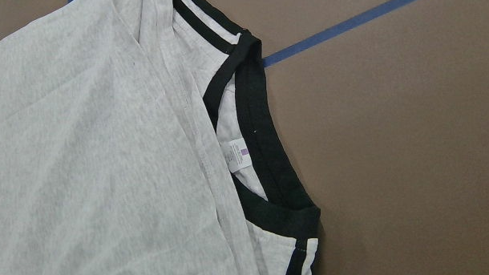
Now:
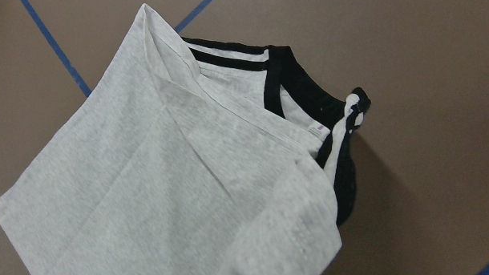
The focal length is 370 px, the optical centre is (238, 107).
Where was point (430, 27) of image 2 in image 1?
out of view
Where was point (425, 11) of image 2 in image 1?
out of view
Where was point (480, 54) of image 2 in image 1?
out of view
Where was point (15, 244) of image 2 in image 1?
out of view
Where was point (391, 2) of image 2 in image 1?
out of view
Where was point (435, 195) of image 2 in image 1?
out of view
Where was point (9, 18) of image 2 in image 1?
out of view
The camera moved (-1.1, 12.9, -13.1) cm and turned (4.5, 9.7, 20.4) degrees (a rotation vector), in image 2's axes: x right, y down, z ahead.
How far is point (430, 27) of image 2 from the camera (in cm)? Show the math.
In image 1: out of view, so can't triangulate
Depth ~ 37.0 cm
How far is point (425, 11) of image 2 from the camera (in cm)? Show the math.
In image 1: out of view, so can't triangulate
Depth ~ 37.7 cm
